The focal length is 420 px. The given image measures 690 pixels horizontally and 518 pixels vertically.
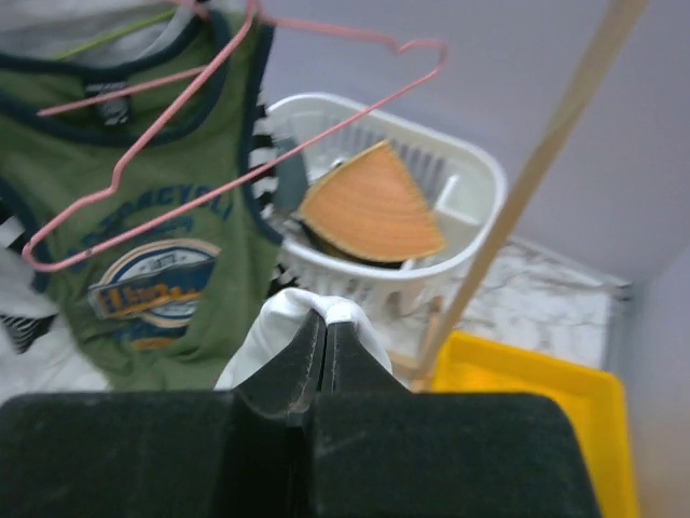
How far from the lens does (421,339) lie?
64.3cm

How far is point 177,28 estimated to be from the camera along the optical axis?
392 millimetres

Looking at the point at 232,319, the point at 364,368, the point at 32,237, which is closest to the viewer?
the point at 364,368

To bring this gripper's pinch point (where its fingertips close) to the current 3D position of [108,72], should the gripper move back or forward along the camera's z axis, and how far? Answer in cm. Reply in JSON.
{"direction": "forward", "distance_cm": 23.9}

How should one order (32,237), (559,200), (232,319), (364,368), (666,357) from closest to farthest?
1. (364,368)
2. (32,237)
3. (232,319)
4. (666,357)
5. (559,200)

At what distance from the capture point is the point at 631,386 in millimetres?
645

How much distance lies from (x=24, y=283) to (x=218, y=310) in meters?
0.239

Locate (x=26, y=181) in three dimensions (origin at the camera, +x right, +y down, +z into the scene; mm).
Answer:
(-311, -77, 405)

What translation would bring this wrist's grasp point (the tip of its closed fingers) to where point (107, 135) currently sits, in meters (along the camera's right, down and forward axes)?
(-0.231, -0.144, 0.264)

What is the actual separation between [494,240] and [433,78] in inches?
16.65

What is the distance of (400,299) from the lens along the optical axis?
61.9 cm

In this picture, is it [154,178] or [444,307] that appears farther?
[444,307]

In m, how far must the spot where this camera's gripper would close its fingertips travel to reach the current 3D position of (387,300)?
0.535

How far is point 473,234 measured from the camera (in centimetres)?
65.5

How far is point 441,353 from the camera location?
56.5cm

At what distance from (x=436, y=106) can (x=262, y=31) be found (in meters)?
0.359

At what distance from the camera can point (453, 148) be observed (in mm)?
696

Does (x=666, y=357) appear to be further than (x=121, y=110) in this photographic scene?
Yes

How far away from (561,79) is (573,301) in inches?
13.82

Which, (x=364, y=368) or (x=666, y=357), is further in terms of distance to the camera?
(x=666, y=357)

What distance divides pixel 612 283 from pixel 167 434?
2.786ft

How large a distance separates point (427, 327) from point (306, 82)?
19.55 inches

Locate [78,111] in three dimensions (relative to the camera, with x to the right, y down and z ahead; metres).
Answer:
(-0.250, -0.138, 0.388)

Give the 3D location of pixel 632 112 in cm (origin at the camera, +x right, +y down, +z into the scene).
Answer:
(39.0, -20.4, 57.4)

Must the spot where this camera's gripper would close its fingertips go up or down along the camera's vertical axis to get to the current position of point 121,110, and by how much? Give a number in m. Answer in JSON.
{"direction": "up", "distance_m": 0.166}

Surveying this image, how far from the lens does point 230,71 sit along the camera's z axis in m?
0.442

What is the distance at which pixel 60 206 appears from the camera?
0.421 metres
